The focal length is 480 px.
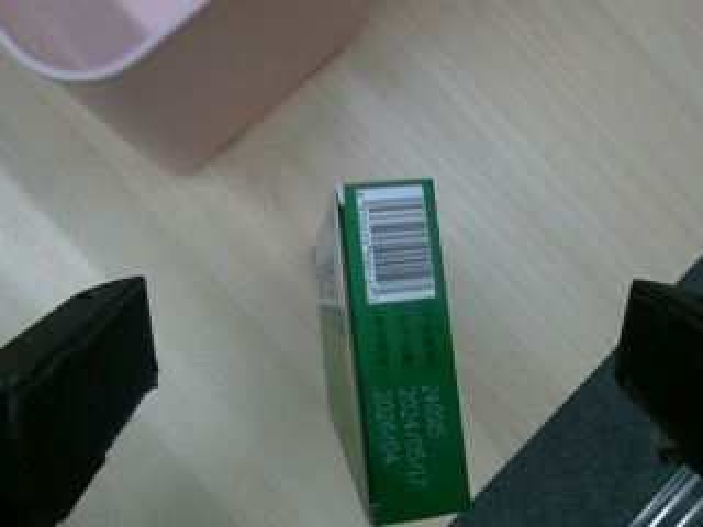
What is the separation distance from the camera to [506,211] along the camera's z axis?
28.4cm

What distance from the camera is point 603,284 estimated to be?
0.287 meters

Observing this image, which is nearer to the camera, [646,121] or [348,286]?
[348,286]

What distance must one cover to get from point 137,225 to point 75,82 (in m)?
0.131

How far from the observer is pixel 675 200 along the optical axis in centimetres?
29.5

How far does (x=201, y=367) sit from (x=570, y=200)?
235 mm

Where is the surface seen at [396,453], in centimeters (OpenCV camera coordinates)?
(1.2, 5.0, 12.5)

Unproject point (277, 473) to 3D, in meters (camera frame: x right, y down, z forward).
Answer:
(-0.040, 0.115, 0.260)

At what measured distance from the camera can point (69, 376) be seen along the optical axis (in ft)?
0.209

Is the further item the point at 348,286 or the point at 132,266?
the point at 132,266

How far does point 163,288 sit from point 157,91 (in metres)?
0.128

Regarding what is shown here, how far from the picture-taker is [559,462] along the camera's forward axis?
98.2 cm

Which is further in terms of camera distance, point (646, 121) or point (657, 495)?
point (657, 495)

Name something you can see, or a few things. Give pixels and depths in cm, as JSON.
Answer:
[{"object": "pink box", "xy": [196, 66], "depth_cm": 16.9}, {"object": "carton", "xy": [394, 352], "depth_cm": 12.8}]

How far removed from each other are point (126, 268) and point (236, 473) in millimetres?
127

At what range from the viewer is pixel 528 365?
0.279 meters

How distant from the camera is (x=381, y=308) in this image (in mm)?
128

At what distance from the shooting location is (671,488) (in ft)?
3.200
